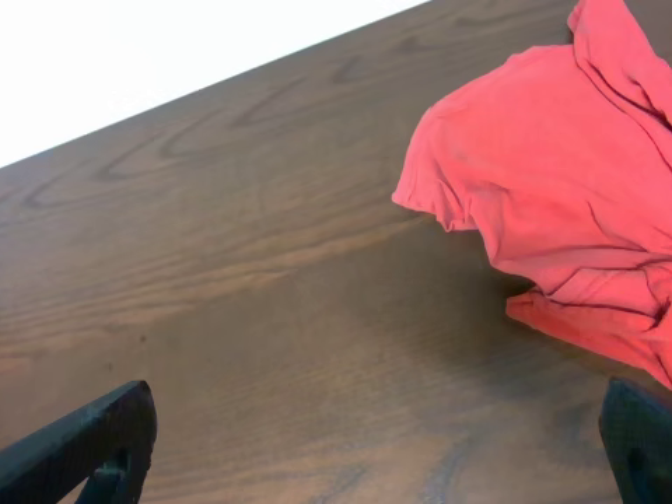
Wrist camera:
Question: Which is closer to the camera if you compare the spot at (52, 121) and the spot at (58, 254)?
1: the spot at (52, 121) 2: the spot at (58, 254)
Answer: 2

Question: Which is closer to the camera if you compare the spot at (130, 123) and the spot at (620, 307)?
1: the spot at (620, 307) 2: the spot at (130, 123)
Answer: 1

Question: Which is closer to the camera if you compare the spot at (406, 454) and the spot at (412, 185)?
1: the spot at (412, 185) 2: the spot at (406, 454)
Answer: 2

Question: Please tell me the depth of the spot at (56, 126) as seen from the camera.
1: 1006 mm 2: 663 mm
Answer: 2

Question: Give an estimate of the distance between the spot at (406, 454) and the spot at (130, 123).
1: 1098 mm 2: 4079 mm 3: 2116 mm 4: 570 mm
Answer: 4

Question: Give me the direct distance from the spot at (56, 126) to the spot at (58, 254).
1: 220 mm 2: 108 mm 3: 53 mm 4: 450 mm
Answer: 1

